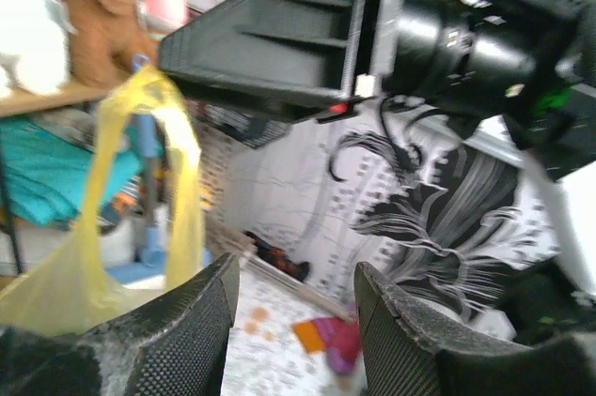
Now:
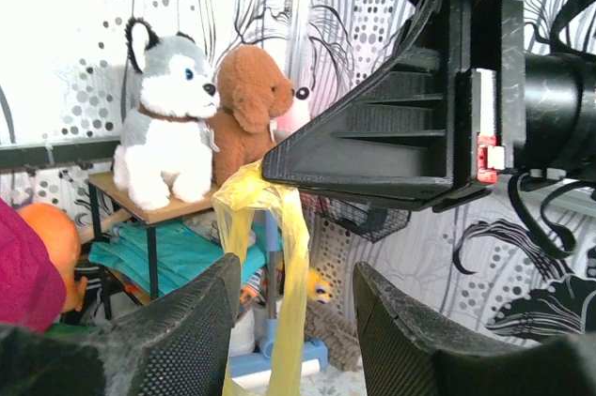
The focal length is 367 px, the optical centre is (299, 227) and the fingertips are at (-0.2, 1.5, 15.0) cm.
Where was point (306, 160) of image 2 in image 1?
[207, 54]
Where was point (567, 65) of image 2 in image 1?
[436, 5]
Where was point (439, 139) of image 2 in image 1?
[341, 50]
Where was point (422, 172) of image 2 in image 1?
[321, 82]
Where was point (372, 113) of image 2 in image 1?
[279, 9]
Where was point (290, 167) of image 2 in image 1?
[188, 60]
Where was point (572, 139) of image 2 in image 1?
[429, 73]
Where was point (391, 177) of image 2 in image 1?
[291, 84]
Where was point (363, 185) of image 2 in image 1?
[264, 89]
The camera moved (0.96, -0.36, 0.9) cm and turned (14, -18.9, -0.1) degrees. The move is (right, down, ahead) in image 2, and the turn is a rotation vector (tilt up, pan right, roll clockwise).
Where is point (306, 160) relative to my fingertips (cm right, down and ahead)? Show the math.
Match in image 1: (207, 54)
Lens distortion: too large to triangulate
Estimated depth ≈ 16.2 cm
Right of the camera = (x - centre x) * depth / focal length = (306 - 299) * 16.2 / 367 = 0.3 cm
Down from the camera = (y - centre y) * depth / focal length = (160 - 227) * 16.2 / 367 = -3.0 cm
Offset = (right, down, depth) - fingertips = (0.3, -3.0, 16.2) - (-0.2, 1.5, 15.0) = (0.5, -4.5, 1.2) cm
Would the fingertips close on that exact spot? no
